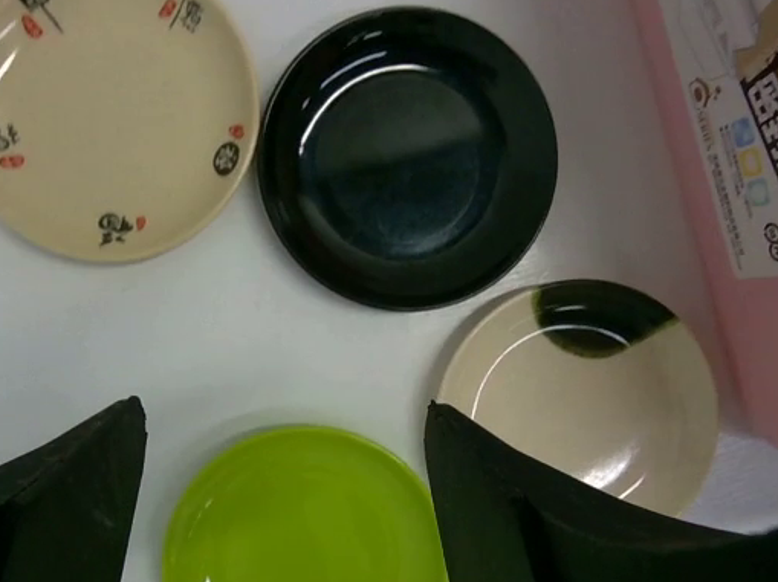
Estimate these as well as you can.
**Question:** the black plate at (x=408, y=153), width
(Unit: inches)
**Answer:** I'd say 5.9 in.

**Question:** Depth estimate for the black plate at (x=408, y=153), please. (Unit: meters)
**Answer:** Somewhere near 0.310 m.

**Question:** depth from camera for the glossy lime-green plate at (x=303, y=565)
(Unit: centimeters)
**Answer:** The depth is 32.4 cm.

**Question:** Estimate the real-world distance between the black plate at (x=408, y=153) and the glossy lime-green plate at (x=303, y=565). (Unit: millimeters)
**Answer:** About 226 mm.

